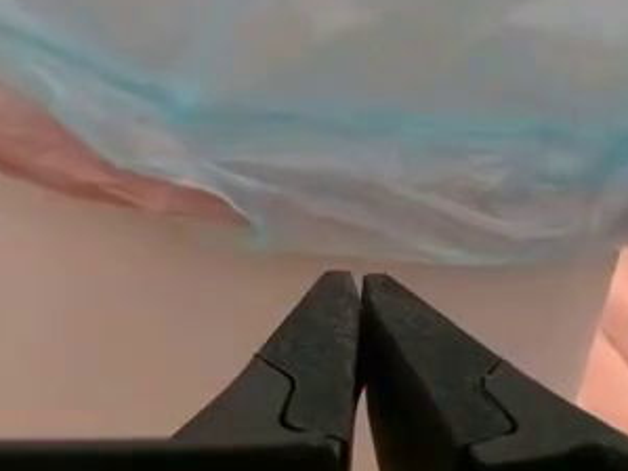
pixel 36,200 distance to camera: 5.6 inches
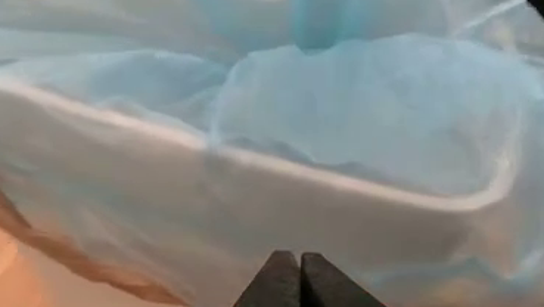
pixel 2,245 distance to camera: 17.1 inches
